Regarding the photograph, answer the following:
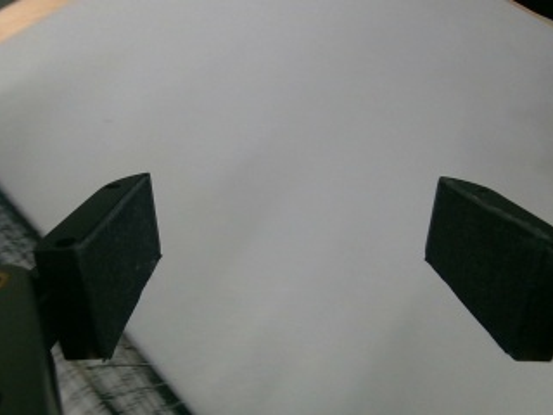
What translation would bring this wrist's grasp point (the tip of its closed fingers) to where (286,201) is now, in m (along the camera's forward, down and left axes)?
(0.158, 0.000, -0.004)

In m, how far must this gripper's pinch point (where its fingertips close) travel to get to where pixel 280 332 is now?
0.15

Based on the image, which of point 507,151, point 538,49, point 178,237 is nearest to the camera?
point 178,237

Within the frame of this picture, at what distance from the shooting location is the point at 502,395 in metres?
0.23

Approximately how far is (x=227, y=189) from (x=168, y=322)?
9.7cm

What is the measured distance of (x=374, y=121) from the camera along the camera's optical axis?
11.76 inches

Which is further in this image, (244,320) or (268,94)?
(268,94)

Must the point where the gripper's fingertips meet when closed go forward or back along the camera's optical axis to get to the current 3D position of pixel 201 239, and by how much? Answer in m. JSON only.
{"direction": "forward", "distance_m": 0.142}

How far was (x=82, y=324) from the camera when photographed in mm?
73

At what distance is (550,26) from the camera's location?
1.179ft

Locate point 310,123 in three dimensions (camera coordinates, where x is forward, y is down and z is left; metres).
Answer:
(0.294, -0.065, -0.026)

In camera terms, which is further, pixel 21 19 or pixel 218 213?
pixel 21 19

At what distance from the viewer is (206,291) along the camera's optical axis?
237 millimetres

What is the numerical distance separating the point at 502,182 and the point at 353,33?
178mm

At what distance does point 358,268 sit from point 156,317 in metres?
0.13

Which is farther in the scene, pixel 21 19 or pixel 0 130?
pixel 21 19

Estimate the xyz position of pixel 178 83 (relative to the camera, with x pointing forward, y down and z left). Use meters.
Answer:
(0.301, -0.100, 0.079)

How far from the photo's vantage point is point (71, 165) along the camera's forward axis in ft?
0.87

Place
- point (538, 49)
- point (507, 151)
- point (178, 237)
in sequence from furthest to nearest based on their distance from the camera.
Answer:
1. point (538, 49)
2. point (507, 151)
3. point (178, 237)

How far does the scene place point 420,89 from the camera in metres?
0.32

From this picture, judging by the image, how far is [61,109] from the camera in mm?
283

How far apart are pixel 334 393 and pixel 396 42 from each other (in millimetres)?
291

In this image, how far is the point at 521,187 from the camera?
11.18 inches

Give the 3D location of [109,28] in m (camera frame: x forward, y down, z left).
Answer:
(0.319, -0.155, 0.144)

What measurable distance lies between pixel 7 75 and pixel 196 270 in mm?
224

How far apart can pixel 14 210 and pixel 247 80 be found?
0.20 metres

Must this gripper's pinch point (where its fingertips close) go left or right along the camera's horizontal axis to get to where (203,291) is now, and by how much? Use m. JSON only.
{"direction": "left", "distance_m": 0.049}
